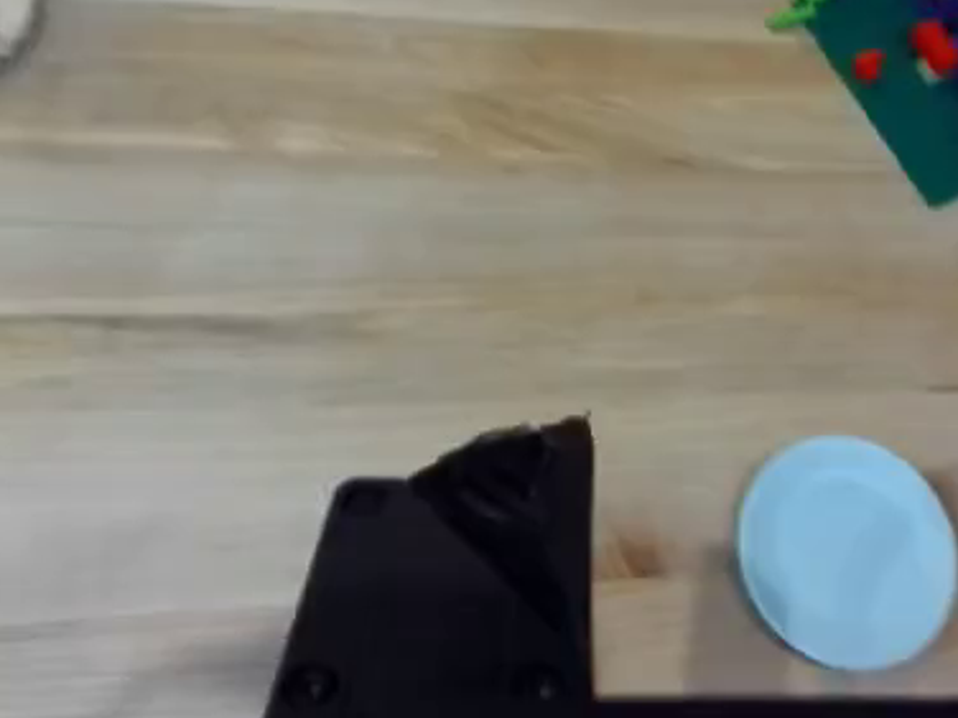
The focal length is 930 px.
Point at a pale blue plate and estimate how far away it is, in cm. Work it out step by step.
Position in the image: (847, 543)
Edges: (847, 439), (847, 668)
Span in the image = 668 - 439 = 229 px
True span ≈ 11.3 cm
Depth = focal length * true span / span in the image = 930 * 11.3 / 229 = 45.9 cm
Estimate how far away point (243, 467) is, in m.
0.417
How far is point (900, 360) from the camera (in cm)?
50.8
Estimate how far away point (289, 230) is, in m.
0.463
